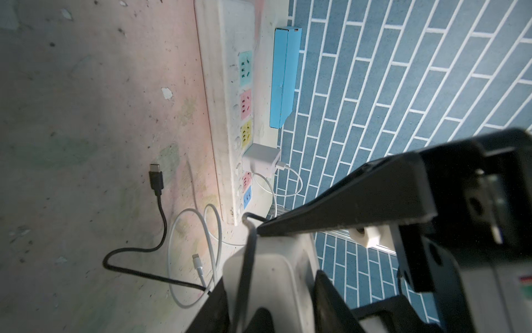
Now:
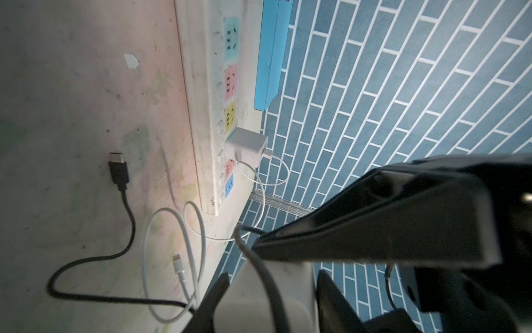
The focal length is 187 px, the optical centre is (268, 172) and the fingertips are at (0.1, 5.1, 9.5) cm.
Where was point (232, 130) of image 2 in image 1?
[249, 146]
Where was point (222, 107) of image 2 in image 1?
[238, 125]
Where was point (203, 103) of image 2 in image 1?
[222, 122]
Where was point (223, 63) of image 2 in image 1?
[238, 89]
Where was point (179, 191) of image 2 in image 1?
[202, 201]
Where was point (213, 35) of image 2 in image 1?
[229, 67]
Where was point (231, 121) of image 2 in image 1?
[247, 138]
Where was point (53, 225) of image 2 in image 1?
[108, 221]
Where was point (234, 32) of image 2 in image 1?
[247, 63]
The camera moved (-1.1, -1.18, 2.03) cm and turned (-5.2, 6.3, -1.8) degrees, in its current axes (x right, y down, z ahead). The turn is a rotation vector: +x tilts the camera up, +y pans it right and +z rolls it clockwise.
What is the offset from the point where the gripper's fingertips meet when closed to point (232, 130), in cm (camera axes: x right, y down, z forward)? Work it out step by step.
Same point in image 1: (249, 146)
Lens distortion: small
With the camera's turn undone = (249, 146) rotated by (5.2, -6.3, 1.8) degrees = (229, 127)
Parallax in x = 229 - 232 = -3 px, too small to triangulate
Depth ≈ 28.6 cm
Right of the camera ≈ -5.5 cm
Down from the camera ≈ -5.9 cm
Offset = (right, down, depth) - fingertips = (-5.5, -5.9, 28.6) - (0.1, 5.1, 9.5) = (-5.6, -11.0, 19.1) cm
Between the fingers? no
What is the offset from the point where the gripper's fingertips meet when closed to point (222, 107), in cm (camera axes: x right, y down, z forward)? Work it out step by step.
Same point in image 1: (238, 125)
Lens distortion: small
With the camera's turn undone = (238, 125) rotated by (5.2, -6.3, 1.8) degrees = (217, 104)
Parallax in x = 217 - 222 = -5 px, too small to triangulate
Depth ≈ 22.9 cm
Right of the camera ≈ -5.6 cm
Down from the camera ≈ -7.4 cm
Offset = (right, down, depth) - fingertips = (-5.6, -7.4, 22.9) - (0.1, 5.1, 9.5) = (-5.7, -12.5, 13.4) cm
Between the fingers? no
